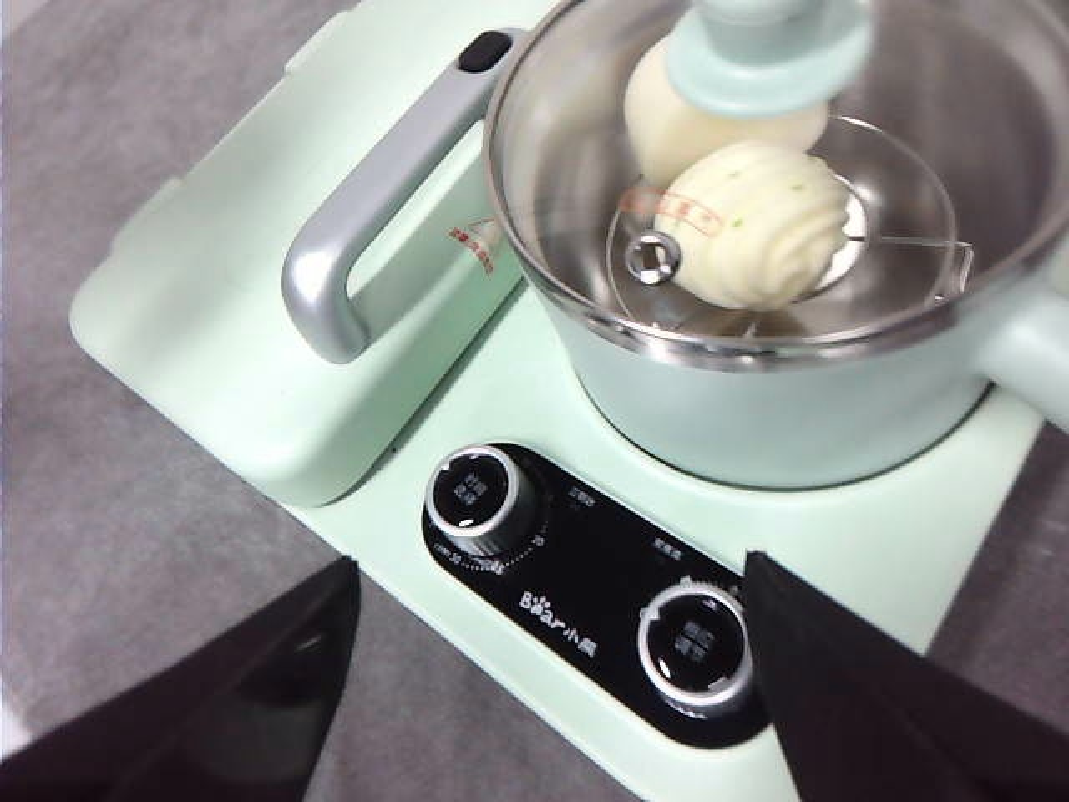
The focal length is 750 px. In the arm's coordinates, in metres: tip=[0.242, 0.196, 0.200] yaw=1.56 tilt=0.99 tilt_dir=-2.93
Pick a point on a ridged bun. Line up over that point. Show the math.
Ridged bun: pixel (754, 219)
Going straight down, the gripper lands at: (672, 712)
Offset right in the picture ≈ 0.045 m
Offset up in the picture ≈ 0.118 m
Picture right, in the arm's axes = (cos(yaw), sin(yaw)) = (cos(1.56), sin(1.56)) = (0.011, 1.000)
Picture up, in the arm's axes = (-sin(yaw), cos(yaw)) = (-1.000, 0.011)
Move = offset right × picture right + offset up × picture up = 0.045 × (0.011, 1.000) + 0.118 × (-1.000, 0.011) = (-0.118, 0.046) m
New position = tip + move = (0.242, 0.196) + (-0.118, 0.046) = (0.124, 0.242) m
Length of the move = √((-0.118)² + 0.046²) = 0.127 m
Lined up before moving (within 0.02 m)? 0.127 ≥ 0.02, so no
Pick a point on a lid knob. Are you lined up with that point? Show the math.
Lid knob: pixel (760, 50)
Going straight down, the gripper lands at: (672, 712)
Offset right in the picture ≈ 0.051 m
Offset up in the picture ≈ 0.122 m
Picture right, in the arm's axes = (cos(yaw), sin(yaw)) = (cos(1.56), sin(1.56)) = (0.011, 1.000)
Picture up, in the arm's axes = (-sin(yaw), cos(yaw)) = (-1.000, 0.011)
Move = offset right × picture right + offset up × picture up = 0.051 × (0.011, 1.000) + 0.122 × (-1.000, 0.011) = (-0.121, 0.052) m
New position = tip + move = (0.242, 0.196) + (-0.121, 0.052) = (0.121, 0.248) m
Length of the move = √((-0.121)² + 0.052²) = 0.132 m
Lined up (within 0.02 m)? 0.132 ≥ 0.02, so no
